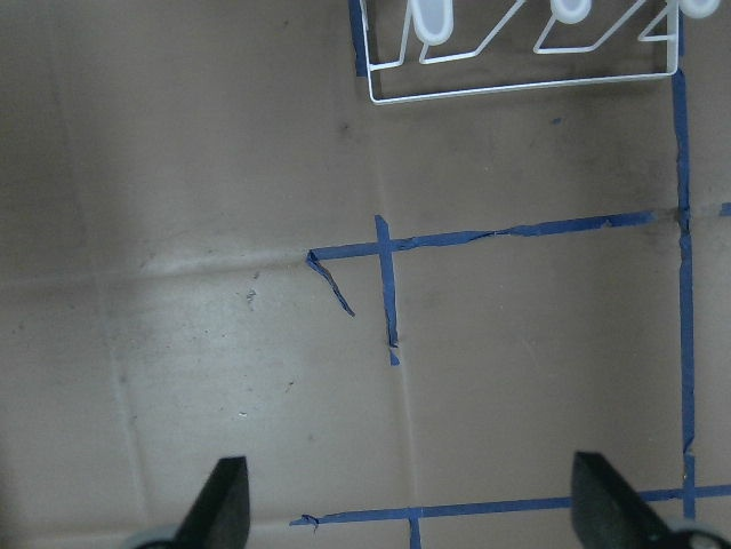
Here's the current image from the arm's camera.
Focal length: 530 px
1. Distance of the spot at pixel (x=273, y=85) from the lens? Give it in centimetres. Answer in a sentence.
The camera depth at the spot at pixel (x=273, y=85) is 42.1 cm.
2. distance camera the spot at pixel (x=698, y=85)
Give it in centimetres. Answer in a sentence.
The spot at pixel (x=698, y=85) has a depth from the camera of 40.1 cm.
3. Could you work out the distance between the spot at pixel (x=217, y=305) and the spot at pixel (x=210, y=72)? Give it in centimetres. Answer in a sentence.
The spot at pixel (x=217, y=305) and the spot at pixel (x=210, y=72) sit about 19.0 cm from each other.
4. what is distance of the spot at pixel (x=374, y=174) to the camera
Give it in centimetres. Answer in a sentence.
From the lens, the spot at pixel (x=374, y=174) is about 42.8 cm away.
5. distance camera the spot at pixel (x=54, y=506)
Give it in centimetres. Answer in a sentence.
The depth of the spot at pixel (x=54, y=506) is 49.9 cm.
